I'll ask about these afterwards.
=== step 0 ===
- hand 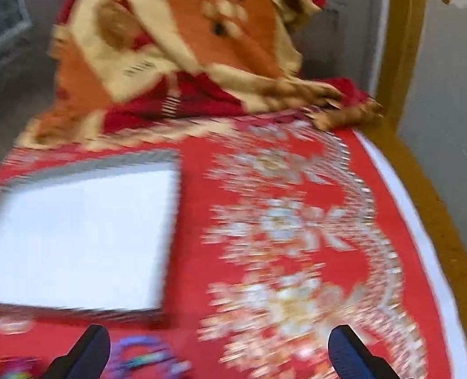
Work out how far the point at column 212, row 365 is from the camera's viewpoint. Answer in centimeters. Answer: 20.0
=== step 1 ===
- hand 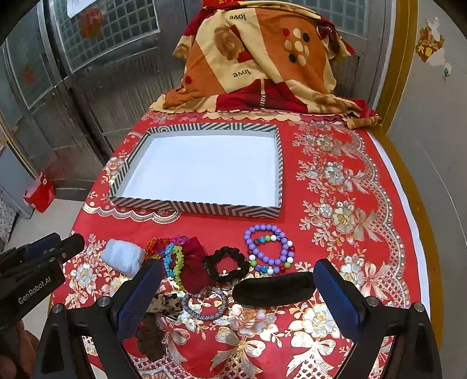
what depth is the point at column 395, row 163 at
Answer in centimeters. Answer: 37.7
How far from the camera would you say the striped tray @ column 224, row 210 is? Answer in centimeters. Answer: 29.9
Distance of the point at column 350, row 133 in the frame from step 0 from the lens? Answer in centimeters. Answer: 46.3
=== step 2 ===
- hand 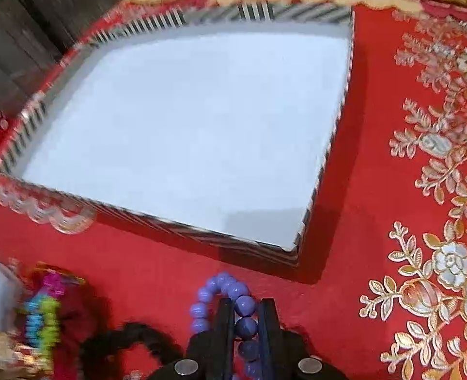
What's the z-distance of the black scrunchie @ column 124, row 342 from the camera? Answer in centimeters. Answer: 15.9
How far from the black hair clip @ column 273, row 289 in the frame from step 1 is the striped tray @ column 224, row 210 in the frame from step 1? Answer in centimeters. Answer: 14.5
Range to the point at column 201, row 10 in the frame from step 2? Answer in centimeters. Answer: 27.7
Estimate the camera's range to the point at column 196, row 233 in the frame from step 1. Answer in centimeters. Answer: 30.2
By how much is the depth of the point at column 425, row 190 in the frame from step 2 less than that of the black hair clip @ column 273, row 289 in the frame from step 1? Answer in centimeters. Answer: 3.9
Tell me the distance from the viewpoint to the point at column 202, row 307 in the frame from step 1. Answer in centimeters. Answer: 22.7
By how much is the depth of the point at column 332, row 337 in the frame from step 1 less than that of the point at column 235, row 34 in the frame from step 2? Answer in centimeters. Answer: 11.1
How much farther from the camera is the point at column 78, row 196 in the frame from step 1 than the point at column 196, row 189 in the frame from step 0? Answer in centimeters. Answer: 113.6
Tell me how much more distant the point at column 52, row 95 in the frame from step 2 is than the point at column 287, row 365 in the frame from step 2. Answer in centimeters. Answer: 23.8
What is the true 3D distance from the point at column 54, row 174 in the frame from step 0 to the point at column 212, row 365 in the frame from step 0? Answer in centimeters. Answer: 36.4
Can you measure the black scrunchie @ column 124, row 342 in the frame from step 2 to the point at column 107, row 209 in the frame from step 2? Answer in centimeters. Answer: 8.5
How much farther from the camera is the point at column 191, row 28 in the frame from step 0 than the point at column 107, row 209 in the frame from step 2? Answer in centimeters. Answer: 31.9
